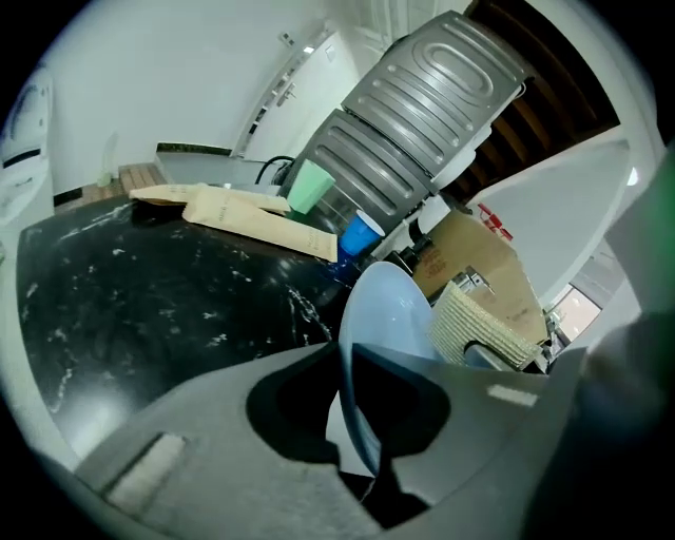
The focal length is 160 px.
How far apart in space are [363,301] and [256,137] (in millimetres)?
2328

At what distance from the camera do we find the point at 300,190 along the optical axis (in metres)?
0.282

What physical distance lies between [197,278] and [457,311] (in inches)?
9.73

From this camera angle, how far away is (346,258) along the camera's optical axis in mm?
307

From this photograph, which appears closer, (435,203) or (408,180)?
(408,180)

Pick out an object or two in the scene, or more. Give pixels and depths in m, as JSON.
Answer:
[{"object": "plate", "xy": [385, 311], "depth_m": 0.159}]

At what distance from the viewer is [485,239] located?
1.317 feet

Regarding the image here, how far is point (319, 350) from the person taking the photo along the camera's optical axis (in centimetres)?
9.3

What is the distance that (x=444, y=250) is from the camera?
1.872ft

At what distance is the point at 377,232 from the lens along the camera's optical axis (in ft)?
0.964

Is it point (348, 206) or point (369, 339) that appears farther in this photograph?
point (348, 206)

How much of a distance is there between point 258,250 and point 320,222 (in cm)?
19.6

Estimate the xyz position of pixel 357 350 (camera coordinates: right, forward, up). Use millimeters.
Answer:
(11, 92, -53)

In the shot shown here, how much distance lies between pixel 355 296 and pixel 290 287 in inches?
3.21

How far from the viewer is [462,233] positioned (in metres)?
0.526

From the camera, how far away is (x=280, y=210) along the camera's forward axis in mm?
233

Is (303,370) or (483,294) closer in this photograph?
(303,370)

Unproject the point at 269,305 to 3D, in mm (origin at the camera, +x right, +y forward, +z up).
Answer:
(-64, 136, -36)
